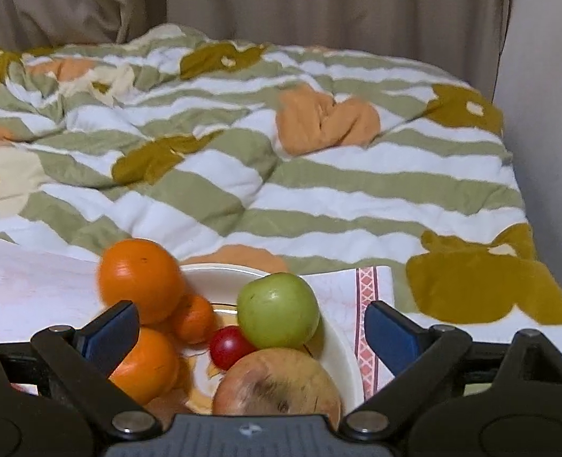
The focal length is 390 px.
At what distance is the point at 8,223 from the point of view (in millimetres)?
619

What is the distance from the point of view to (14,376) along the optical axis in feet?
0.26

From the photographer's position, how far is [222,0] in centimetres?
116.5

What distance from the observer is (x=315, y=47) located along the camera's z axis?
1114mm

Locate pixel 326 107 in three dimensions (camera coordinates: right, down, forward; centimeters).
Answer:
(9.8, -25.1, 80.9)

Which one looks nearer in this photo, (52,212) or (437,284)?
(437,284)

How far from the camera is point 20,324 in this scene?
0.938 feet

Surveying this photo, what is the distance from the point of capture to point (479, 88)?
1.11 metres

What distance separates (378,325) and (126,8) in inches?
50.87

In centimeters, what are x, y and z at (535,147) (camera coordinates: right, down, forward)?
(64.0, -19.1, 83.5)

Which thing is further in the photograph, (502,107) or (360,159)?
(502,107)

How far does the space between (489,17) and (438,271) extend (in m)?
0.93

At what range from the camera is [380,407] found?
6.5 cm

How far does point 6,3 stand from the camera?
1065 millimetres

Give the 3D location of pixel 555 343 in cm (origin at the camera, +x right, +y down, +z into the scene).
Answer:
(31.1, 13.1, 35.7)

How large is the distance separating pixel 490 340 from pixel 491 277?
0.262ft

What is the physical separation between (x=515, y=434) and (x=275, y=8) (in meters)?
1.34

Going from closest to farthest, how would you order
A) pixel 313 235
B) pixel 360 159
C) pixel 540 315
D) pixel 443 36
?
pixel 540 315
pixel 313 235
pixel 360 159
pixel 443 36

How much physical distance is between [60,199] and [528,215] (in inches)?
41.85

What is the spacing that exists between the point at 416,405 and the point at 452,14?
134.2 centimetres

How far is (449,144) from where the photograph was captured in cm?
75.0

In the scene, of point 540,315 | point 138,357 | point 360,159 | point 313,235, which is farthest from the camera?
point 360,159

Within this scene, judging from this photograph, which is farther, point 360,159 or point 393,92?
point 393,92
